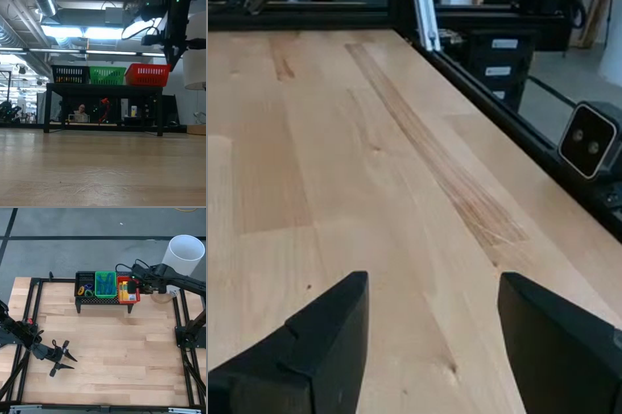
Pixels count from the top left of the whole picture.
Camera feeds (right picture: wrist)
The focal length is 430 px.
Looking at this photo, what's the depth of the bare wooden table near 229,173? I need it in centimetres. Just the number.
34.8
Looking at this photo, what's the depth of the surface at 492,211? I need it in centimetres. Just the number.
34.2
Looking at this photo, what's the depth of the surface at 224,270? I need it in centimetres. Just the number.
25.6
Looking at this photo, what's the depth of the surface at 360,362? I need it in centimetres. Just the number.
9.0
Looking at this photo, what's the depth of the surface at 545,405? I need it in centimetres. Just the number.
8.1
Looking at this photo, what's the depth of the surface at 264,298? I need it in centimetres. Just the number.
24.4
